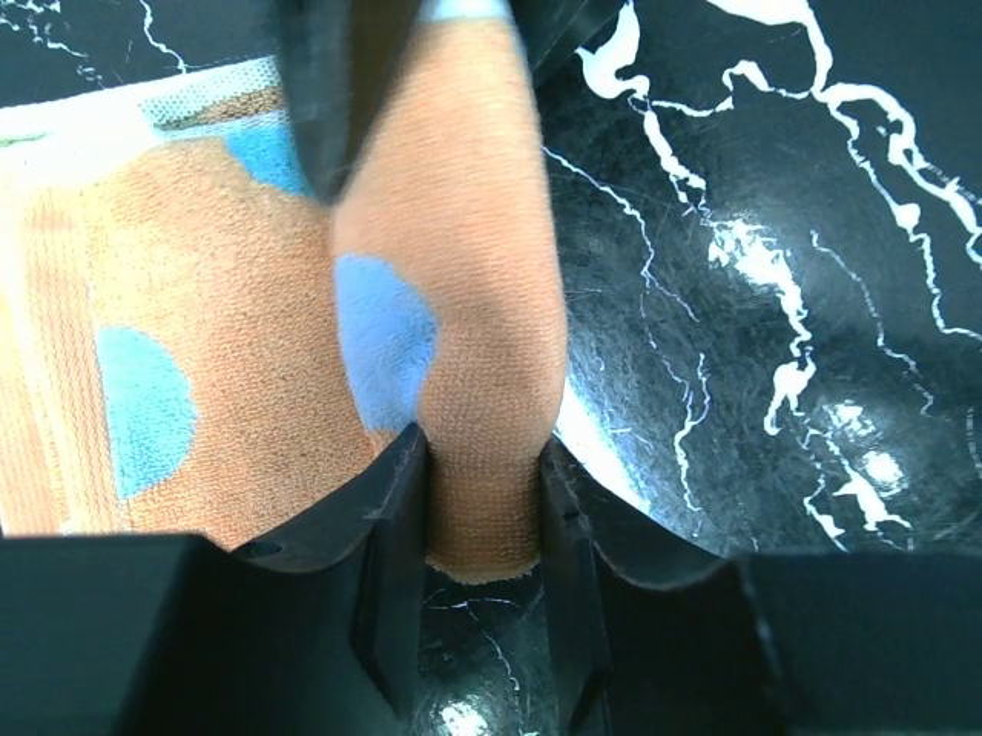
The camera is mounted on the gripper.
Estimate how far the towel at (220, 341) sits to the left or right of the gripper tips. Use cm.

6.4 centimetres to the left.

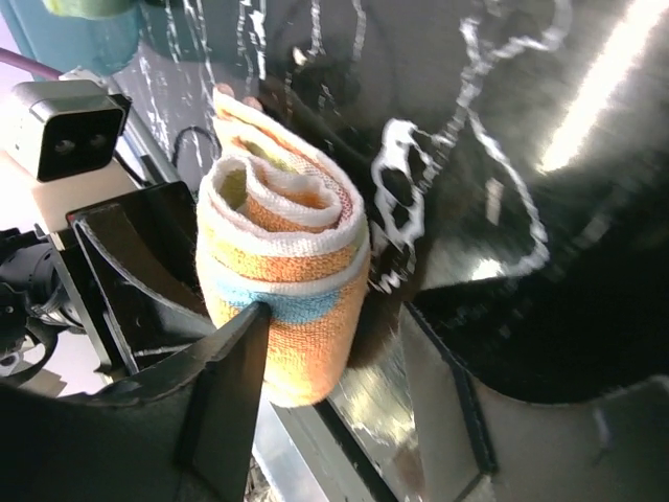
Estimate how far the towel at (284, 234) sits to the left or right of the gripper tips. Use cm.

1.5 centimetres to the left.

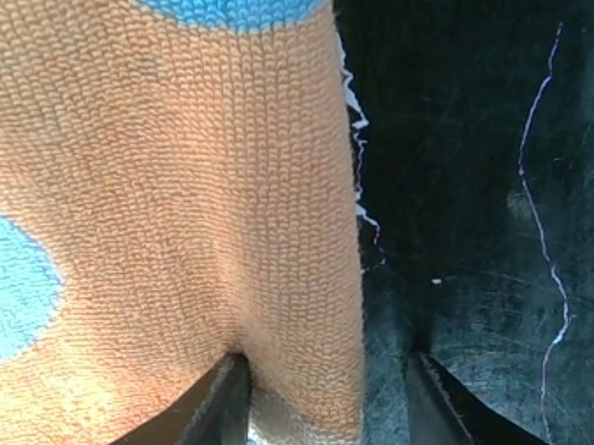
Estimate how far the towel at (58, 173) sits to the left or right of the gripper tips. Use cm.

4.8 centimetres to the left.

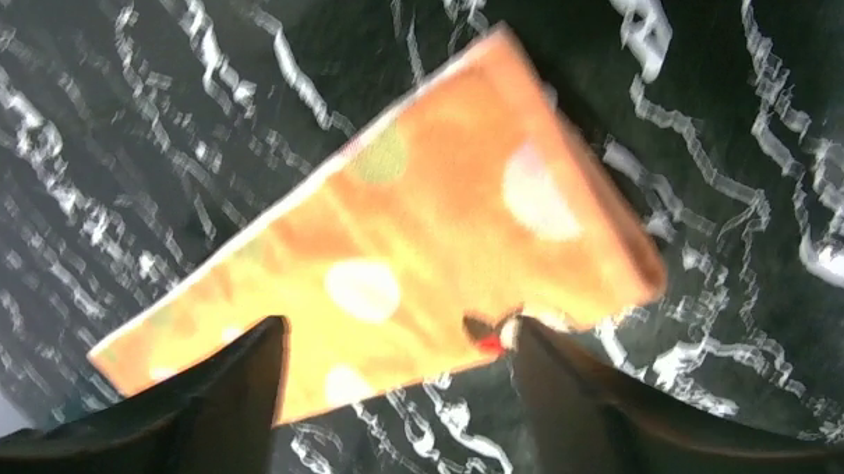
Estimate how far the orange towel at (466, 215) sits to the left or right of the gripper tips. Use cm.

2.9 centimetres to the right.

